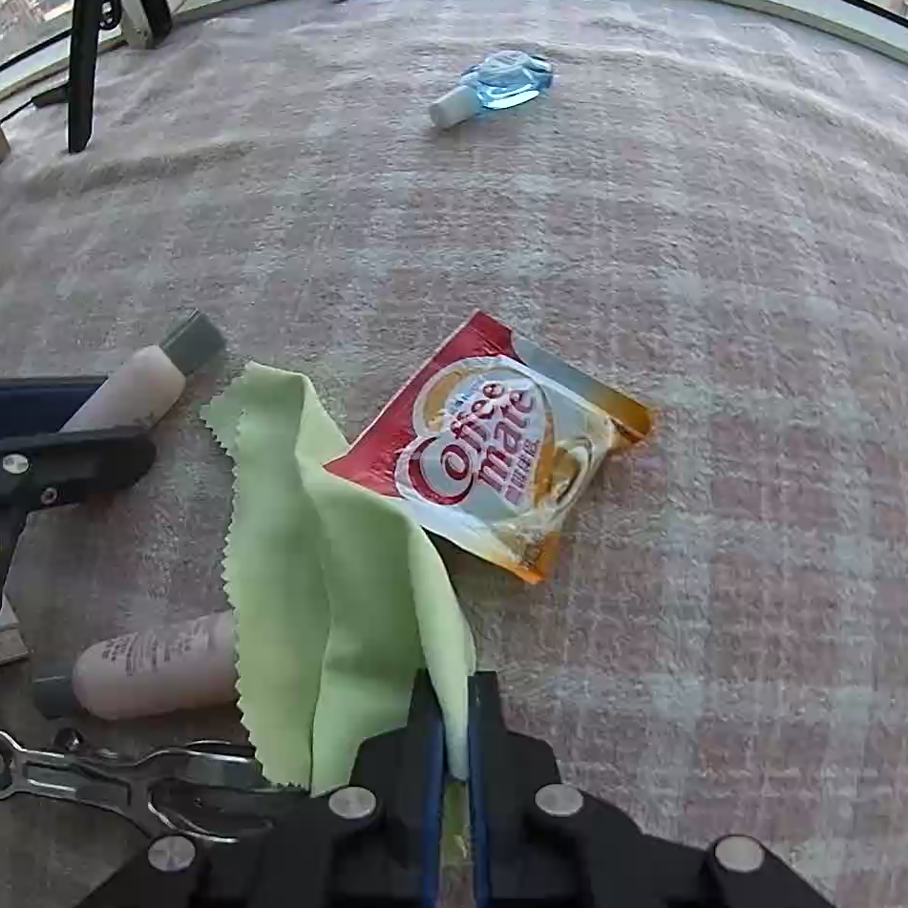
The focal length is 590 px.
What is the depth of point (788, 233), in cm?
16.6
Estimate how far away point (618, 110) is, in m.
0.19
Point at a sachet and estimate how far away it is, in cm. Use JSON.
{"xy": [502, 456], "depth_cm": 13.2}
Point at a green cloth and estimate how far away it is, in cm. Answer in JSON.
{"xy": [340, 585], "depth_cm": 11.9}
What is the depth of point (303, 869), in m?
0.06
